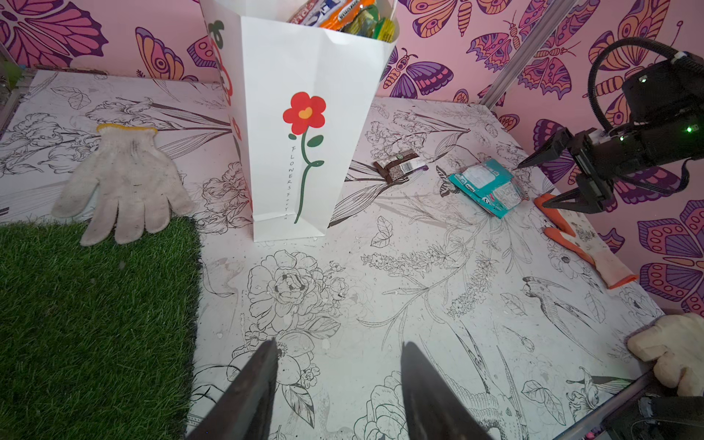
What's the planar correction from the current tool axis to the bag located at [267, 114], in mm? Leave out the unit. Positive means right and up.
-58, 65
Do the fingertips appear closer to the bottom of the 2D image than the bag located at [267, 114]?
yes
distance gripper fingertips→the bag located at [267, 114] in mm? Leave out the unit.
187
